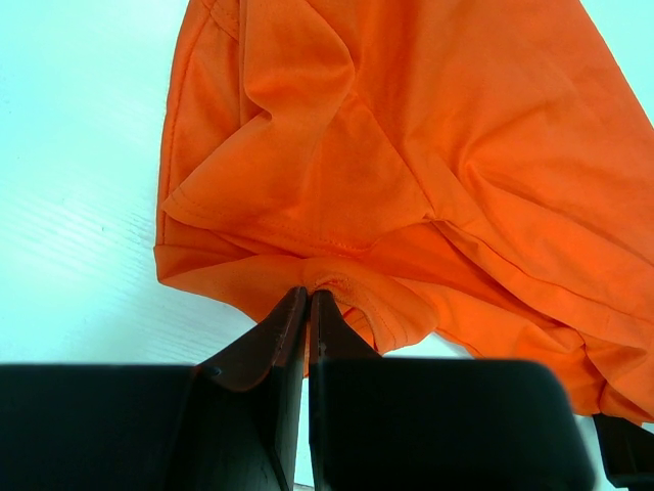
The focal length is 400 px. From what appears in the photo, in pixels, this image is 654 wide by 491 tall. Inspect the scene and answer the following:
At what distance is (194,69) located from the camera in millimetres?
215

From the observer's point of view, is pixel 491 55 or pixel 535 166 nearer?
pixel 491 55

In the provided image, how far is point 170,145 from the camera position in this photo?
0.719 ft

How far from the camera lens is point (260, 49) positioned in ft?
0.671

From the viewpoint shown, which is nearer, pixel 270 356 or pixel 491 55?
pixel 270 356

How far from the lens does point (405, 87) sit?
0.779 ft

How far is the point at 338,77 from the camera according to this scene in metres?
0.219

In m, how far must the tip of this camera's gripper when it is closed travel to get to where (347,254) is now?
0.114

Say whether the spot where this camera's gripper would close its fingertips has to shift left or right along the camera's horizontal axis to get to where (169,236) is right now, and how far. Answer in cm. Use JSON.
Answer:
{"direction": "left", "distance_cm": 8.3}

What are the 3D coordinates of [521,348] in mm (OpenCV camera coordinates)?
(163, 79, 324)

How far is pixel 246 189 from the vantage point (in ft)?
0.722

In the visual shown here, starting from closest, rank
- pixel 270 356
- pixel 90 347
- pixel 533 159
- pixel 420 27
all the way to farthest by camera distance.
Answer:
pixel 270 356 < pixel 420 27 < pixel 90 347 < pixel 533 159

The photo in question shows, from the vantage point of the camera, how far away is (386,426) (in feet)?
0.106

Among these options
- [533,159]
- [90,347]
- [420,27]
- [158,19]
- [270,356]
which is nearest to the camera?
[270,356]

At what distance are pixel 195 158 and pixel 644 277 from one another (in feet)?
1.176

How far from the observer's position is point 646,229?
319 mm

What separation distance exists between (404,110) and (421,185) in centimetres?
4.7

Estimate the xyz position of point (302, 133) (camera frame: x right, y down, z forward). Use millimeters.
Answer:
(-10, -64, 217)

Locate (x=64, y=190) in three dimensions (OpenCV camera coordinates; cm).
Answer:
(-13.9, -3.3, 21.3)

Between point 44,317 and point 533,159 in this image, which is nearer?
point 44,317

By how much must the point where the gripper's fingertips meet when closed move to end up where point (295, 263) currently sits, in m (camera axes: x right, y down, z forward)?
(-0.010, -0.010, 0.092)

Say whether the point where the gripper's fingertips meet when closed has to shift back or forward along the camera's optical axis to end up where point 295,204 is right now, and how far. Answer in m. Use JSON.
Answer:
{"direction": "forward", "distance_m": 0.091}

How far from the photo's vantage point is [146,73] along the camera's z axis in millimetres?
203

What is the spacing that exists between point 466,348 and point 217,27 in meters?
0.278

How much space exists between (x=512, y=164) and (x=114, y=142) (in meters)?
0.253

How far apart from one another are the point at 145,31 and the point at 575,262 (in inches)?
12.92

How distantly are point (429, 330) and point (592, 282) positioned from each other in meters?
0.151
